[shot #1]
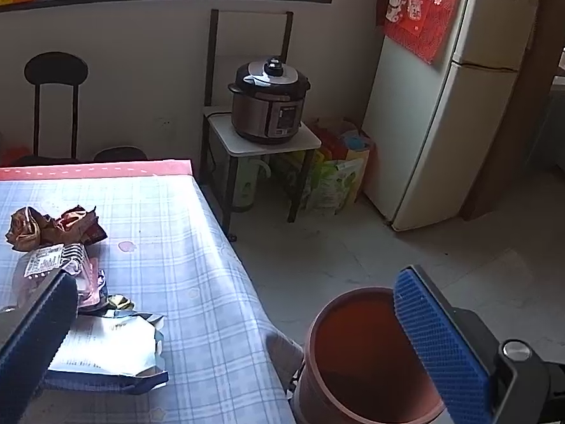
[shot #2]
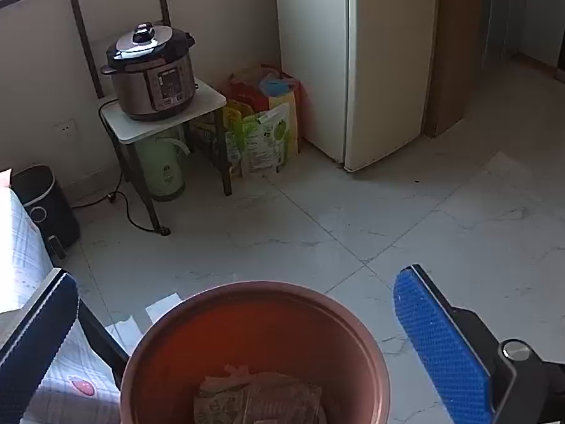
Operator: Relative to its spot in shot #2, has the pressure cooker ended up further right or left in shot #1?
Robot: right
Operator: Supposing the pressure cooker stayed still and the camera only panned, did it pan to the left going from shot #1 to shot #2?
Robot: no
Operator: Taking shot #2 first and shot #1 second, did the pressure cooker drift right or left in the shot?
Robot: right
